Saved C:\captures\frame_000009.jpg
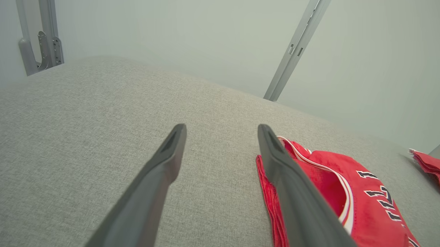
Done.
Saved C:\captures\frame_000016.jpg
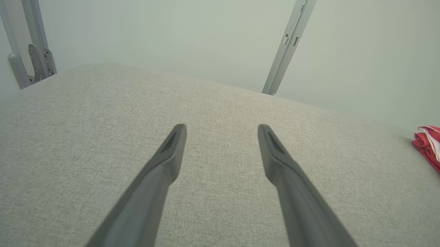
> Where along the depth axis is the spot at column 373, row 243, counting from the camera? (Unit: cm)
about 19.1 cm
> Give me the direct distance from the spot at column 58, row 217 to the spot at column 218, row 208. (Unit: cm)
about 14.8 cm
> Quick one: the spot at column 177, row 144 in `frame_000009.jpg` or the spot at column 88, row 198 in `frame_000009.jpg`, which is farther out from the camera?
the spot at column 88, row 198 in `frame_000009.jpg`
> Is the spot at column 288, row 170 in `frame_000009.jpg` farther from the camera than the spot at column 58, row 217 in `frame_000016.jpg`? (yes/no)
no
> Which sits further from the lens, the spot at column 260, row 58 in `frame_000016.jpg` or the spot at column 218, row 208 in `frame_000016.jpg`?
the spot at column 260, row 58 in `frame_000016.jpg`
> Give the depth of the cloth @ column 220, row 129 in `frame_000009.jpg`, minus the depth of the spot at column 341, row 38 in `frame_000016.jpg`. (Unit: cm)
-32.7 cm
